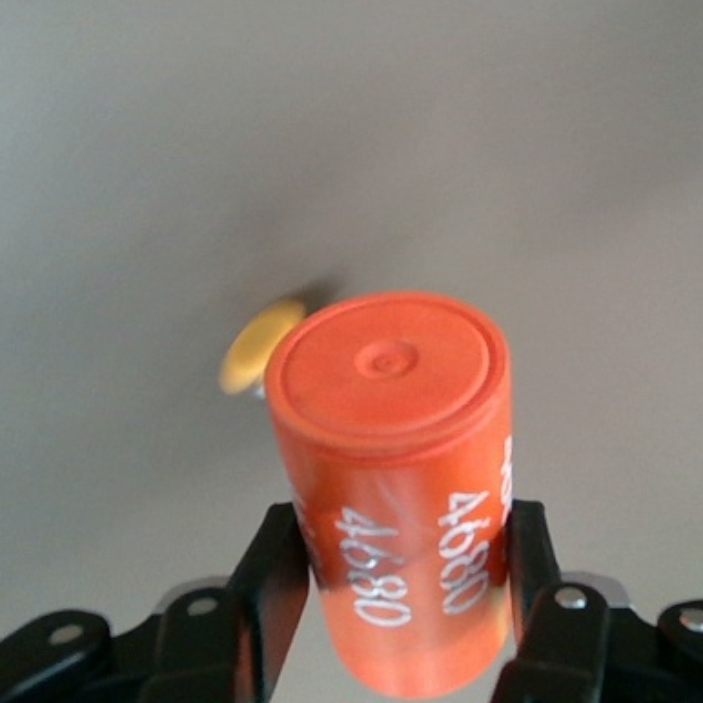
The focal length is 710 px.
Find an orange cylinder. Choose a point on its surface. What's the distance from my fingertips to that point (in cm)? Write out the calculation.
Where the fingertips would meet: at (407, 540), depth ≈ 16.4 cm
Orange cylinder: at (387, 388), depth ≈ 12.9 cm
Forward = object depth - fingertip depth = 12.9 - 16.4 = -3.5 cm
Right of the fingertips ≈ -0.2 cm
Down from the fingertips ≈ -4.1 cm
Distance = √(forward² + right² + down²) = √((-3.5)² + (-0.2)² + (-4.1)²) = 5.4 cm
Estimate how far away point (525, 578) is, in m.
0.126
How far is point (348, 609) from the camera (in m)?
0.147
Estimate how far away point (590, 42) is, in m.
0.271
